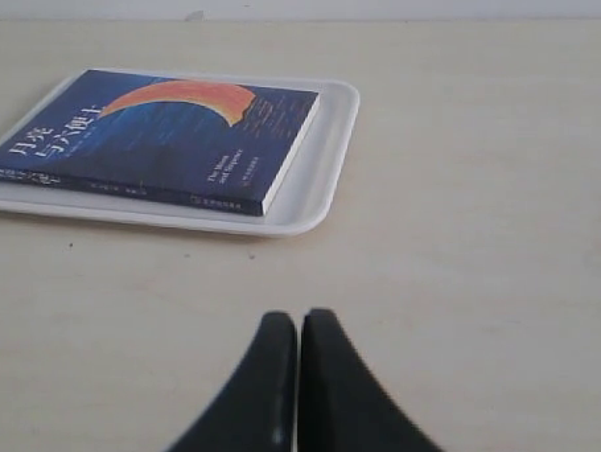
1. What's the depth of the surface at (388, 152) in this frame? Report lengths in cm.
46.3 cm
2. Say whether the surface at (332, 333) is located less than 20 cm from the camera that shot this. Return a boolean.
True
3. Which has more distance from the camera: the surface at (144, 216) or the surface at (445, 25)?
The surface at (445, 25)
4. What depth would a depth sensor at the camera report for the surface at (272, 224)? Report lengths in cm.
40.7 cm
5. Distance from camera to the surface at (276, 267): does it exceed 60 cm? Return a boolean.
False
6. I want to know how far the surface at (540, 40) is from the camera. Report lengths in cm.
58.7 cm
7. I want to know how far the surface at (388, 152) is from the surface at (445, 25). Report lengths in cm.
22.9 cm
